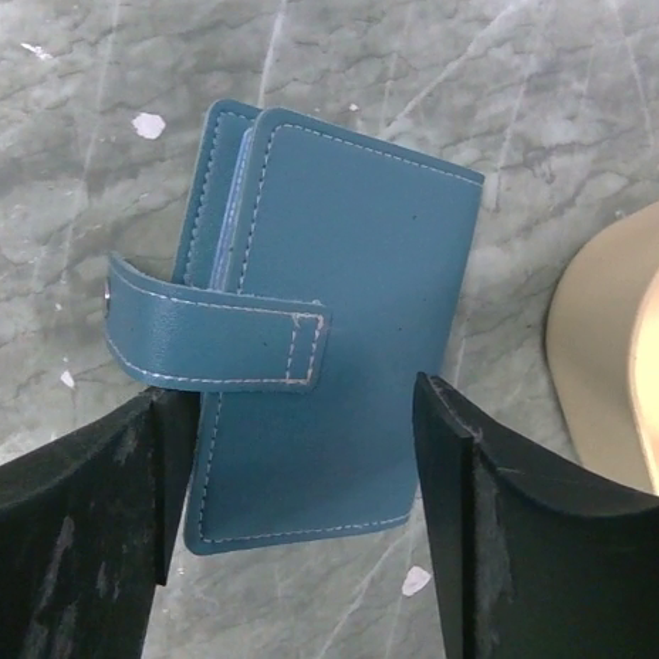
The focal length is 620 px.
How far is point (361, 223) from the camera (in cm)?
14.8
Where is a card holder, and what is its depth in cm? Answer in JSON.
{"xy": [294, 324], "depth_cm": 14.2}
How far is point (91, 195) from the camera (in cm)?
15.5
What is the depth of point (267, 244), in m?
0.14
